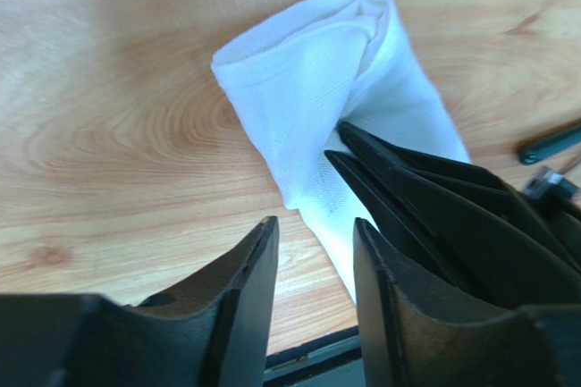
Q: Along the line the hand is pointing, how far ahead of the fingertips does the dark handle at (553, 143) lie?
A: 10.3 centimeters.
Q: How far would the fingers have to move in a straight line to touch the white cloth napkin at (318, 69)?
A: 6.1 centimeters.
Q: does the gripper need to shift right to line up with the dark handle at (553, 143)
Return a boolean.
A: True
